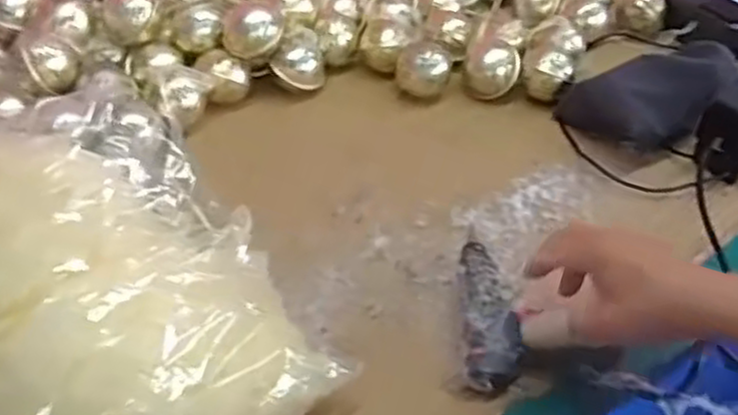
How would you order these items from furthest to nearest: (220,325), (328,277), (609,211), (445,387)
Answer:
1. (609,211)
2. (328,277)
3. (445,387)
4. (220,325)

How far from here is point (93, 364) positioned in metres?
0.419

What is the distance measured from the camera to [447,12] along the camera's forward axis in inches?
31.85

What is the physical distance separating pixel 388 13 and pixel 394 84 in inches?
3.69

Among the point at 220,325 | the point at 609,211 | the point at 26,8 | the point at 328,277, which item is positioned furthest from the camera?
the point at 26,8

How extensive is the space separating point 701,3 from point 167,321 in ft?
2.363

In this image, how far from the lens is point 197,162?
710 millimetres

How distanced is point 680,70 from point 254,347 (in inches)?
19.84

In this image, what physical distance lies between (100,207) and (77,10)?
327 mm

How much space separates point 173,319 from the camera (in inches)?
17.08

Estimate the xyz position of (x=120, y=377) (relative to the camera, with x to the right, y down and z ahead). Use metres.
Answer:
(-0.136, 0.093, 0.419)

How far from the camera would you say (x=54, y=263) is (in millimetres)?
440

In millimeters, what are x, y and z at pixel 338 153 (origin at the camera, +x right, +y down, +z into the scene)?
(-31, -56, 753)

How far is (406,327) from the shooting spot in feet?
1.778

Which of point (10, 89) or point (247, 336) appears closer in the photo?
point (247, 336)

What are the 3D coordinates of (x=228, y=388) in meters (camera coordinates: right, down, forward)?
(-0.080, 0.103, 0.435)

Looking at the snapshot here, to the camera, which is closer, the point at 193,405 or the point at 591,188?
the point at 193,405

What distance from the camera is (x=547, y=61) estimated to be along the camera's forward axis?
0.730m

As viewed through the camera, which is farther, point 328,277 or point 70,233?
point 328,277

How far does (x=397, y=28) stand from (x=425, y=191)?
178 millimetres

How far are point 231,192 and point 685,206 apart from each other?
0.421 m

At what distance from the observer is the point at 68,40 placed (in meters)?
0.697

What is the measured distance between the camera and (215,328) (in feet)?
1.490
